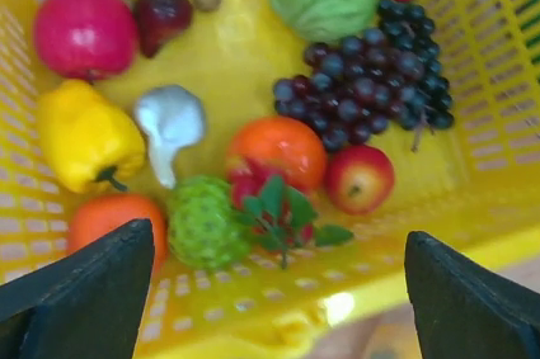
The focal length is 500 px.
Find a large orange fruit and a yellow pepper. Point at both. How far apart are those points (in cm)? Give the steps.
Large orange fruit: pixel (278, 142), depth ≈ 40.3 cm
Yellow pepper: pixel (92, 145), depth ≈ 36.1 cm
Offset in the image plane ≈ 13.6 cm
Depth offset = 40.3 − 36.1 = 4.2 cm
Distance = √(offset in the image plane² + depth offset²) = √(13.6² + 4.2²) = 14.2 cm
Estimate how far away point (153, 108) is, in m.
0.412
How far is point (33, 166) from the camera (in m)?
0.353
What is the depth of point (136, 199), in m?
0.380
